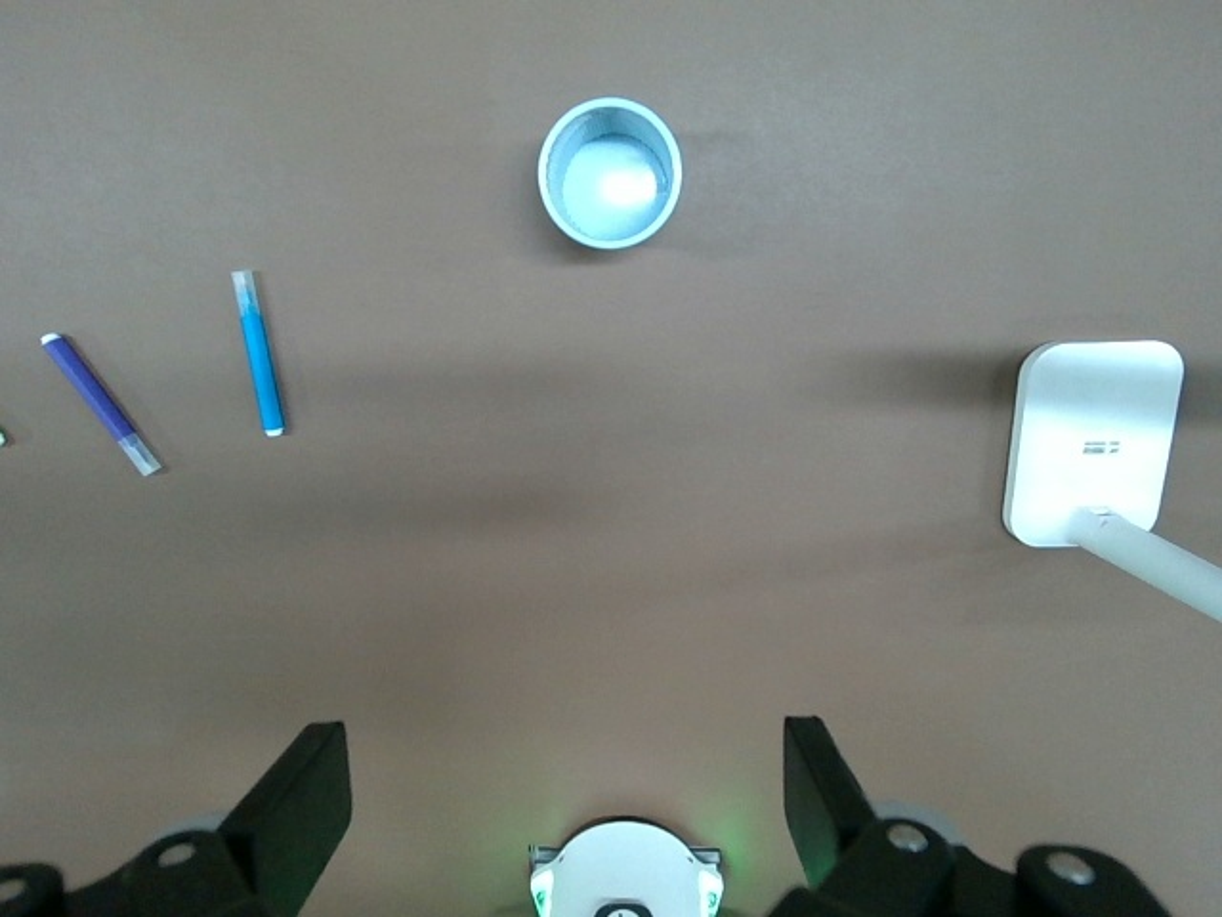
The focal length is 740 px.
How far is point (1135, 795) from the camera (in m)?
0.689
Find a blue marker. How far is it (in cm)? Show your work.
Pixel: (243, 281)
Endpoints: (242, 272), (275, 437)
Size in the image = sqrt((275 - 242)^2 + (437 - 272)^2) = 168 px
Real size ≈ 13.2 cm
Depth = focal length * real size / size in the image = 740 * 13.2 / 168 = 58.1 cm
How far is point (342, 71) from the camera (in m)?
0.536
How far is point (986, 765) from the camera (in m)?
0.684
